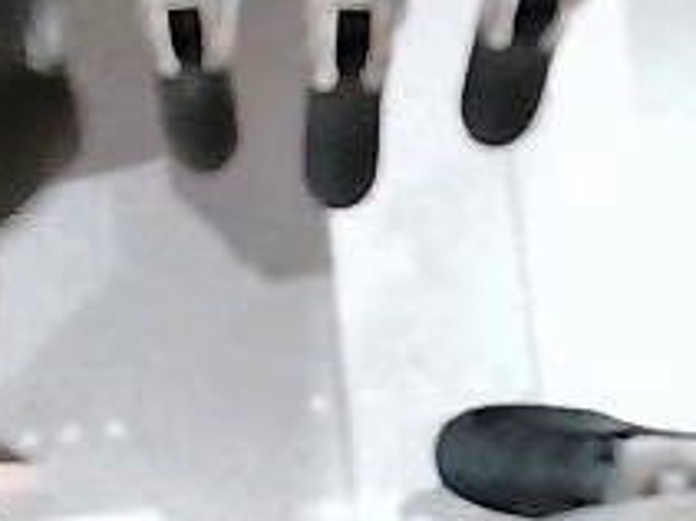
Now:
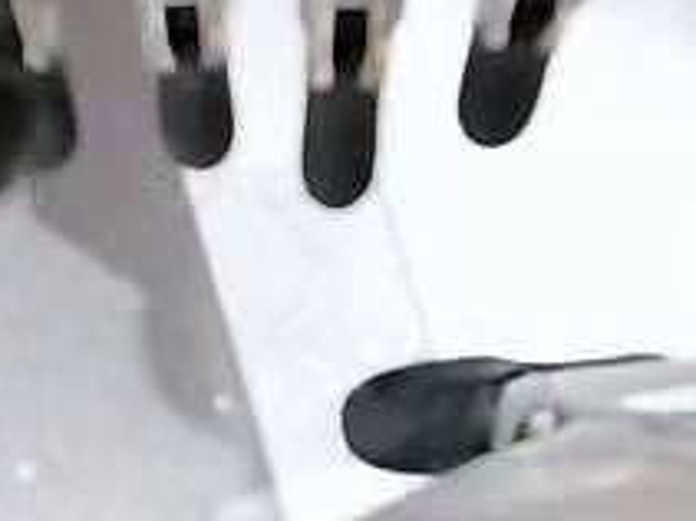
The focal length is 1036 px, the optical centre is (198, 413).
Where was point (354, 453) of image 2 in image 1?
[443, 480]
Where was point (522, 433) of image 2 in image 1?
[652, 489]
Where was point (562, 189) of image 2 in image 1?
out of view
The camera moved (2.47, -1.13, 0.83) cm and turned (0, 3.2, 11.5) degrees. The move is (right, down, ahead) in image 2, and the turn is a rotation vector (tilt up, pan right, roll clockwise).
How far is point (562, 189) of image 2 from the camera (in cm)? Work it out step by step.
Same point in image 1: out of view, so can't triangulate
Estimated depth ~ 65.2 cm
